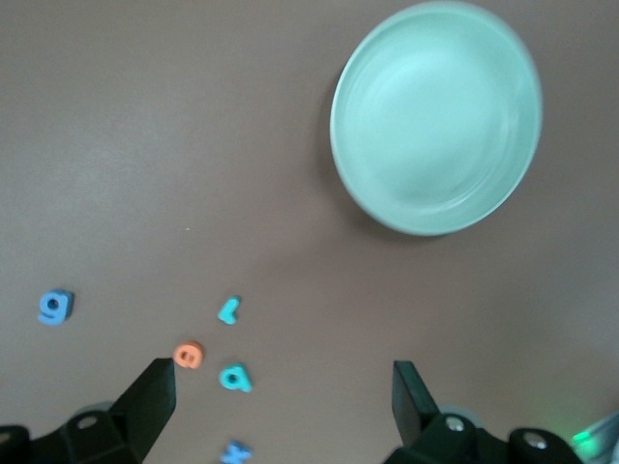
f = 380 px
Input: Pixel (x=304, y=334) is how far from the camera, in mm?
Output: 392 millimetres
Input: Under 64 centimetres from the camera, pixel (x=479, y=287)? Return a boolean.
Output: True
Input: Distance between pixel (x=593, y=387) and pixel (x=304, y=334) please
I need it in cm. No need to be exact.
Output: 36 centimetres
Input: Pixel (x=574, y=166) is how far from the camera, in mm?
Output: 384 millimetres
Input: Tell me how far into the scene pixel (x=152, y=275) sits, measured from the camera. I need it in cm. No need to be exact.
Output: 36 centimetres
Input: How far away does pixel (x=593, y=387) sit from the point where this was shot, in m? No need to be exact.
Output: 0.45 metres
